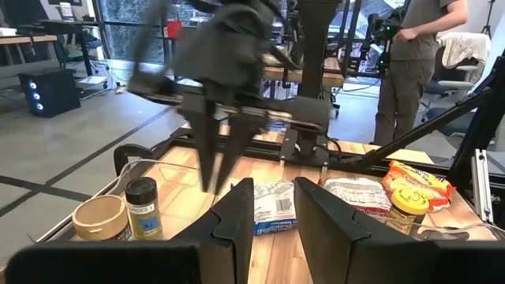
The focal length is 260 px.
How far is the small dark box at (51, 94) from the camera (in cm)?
291.7
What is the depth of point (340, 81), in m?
1.739
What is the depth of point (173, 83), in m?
0.243
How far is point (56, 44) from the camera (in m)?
3.312
